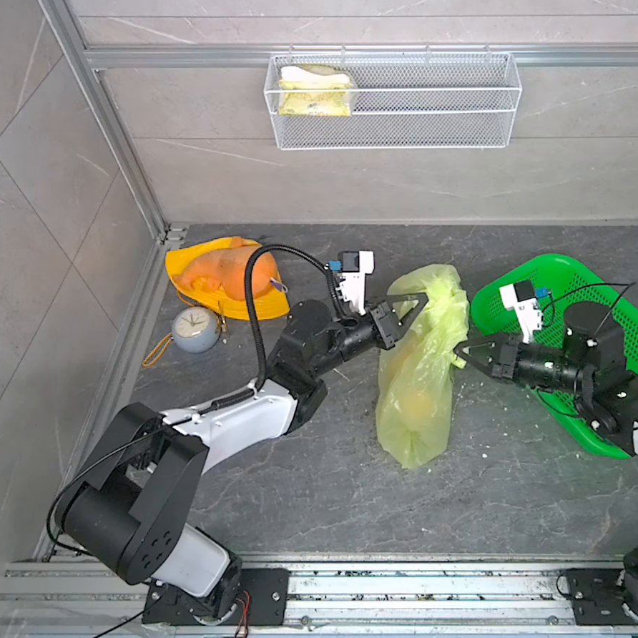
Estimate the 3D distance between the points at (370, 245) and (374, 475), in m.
0.517
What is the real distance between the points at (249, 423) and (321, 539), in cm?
34.8
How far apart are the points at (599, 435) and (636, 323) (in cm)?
41.7
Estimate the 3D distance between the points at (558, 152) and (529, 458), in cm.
62.7
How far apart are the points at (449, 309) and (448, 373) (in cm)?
9.2
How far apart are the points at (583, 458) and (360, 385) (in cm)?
40.5
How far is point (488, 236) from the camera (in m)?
1.215
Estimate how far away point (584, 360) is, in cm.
63.6
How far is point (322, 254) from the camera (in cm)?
118.1
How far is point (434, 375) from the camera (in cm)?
73.0
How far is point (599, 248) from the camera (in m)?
1.196
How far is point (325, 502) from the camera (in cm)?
84.0
